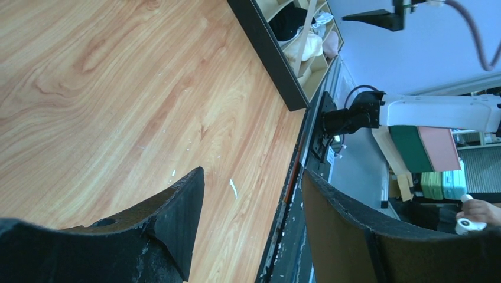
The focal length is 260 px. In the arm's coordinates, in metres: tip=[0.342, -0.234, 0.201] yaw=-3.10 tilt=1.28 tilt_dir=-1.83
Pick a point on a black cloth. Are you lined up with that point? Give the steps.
Black cloth: pixel (289, 19)
Spot straight below the gripper: (128, 190)
Offset right in the picture ≈ 0.242 m
Offset up in the picture ≈ 0.349 m
Picture right, in the arm's axes = (cos(yaw), sin(yaw)) = (cos(-3.10), sin(-3.10)) = (-0.999, -0.042)
Picture up, in the arm's axes = (-sin(yaw), cos(yaw)) = (0.042, -0.999)
Move = offset right × picture right + offset up × picture up = 0.242 × (-0.999, -0.042) + 0.349 × (0.042, -0.999) = (-0.227, -0.359) m
New position = tip + move = (0.342, -0.234) + (-0.227, -0.359) = (0.115, -0.593) m
Length of the move = √((-0.227)² + (-0.359)²) = 0.425 m
Lined up (within 0.02 m)? 0.425 ≥ 0.02, so no
